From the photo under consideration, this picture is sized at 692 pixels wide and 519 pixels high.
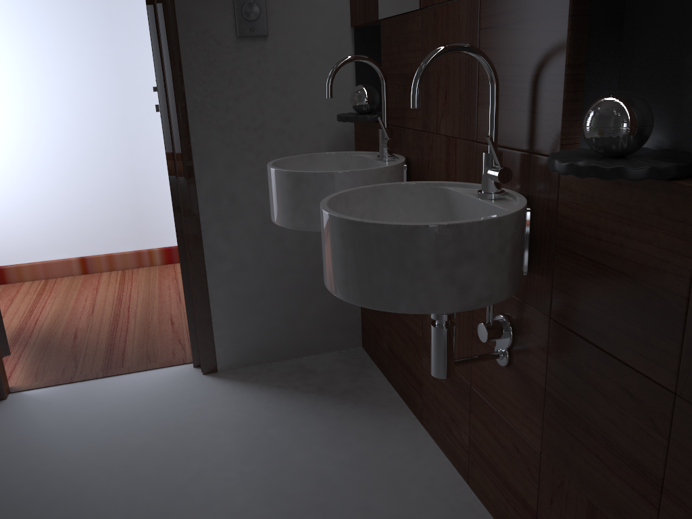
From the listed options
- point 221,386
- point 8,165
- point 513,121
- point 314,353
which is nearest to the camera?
point 513,121

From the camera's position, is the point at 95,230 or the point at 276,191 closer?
the point at 276,191

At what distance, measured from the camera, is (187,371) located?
2.40m

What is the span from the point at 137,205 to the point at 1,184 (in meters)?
0.74

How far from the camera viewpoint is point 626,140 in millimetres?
903

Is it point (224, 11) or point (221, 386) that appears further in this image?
point (221, 386)

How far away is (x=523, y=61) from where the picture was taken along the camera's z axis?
1.18 meters

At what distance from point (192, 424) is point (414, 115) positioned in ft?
4.10

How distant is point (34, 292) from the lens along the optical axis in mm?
3366

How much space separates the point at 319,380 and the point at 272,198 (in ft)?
2.77

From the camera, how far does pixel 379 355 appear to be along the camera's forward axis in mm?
2324

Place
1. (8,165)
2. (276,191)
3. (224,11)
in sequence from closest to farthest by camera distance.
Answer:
1. (276,191)
2. (224,11)
3. (8,165)

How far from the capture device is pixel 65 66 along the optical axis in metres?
3.33

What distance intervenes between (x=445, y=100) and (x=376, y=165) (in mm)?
382

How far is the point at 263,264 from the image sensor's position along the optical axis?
91.3 inches

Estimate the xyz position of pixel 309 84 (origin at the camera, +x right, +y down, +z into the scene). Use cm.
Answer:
(-13, -64, 218)

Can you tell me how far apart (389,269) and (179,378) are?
1545 millimetres

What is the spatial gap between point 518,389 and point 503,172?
1.63 feet

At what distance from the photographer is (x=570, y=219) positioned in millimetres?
1099

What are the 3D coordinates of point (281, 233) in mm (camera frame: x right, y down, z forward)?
(-248, -100, 2303)

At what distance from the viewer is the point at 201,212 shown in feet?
7.19

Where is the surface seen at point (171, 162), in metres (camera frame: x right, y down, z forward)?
(-0.63, -0.35, 2.19)

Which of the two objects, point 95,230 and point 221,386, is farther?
point 95,230
